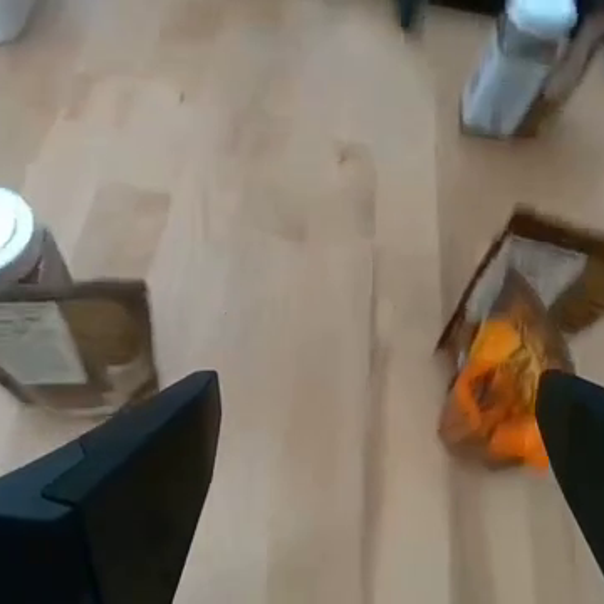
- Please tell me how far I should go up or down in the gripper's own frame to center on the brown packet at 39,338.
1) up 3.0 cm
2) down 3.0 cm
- 2) down 3.0 cm
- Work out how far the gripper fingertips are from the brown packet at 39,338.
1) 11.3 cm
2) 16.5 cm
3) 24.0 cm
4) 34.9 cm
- 2) 16.5 cm
